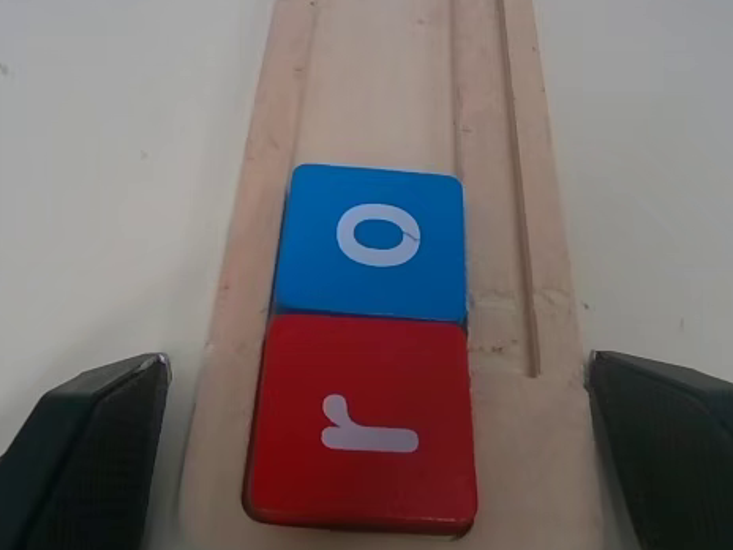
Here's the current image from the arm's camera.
**What's the camera depth reading for the point at (411, 274) (inches)?**
4.0 inches

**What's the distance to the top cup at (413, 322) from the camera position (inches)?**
The camera can't see the top cup from here.

**Give the pixel coordinates of the wooden tray.**
(411, 124)

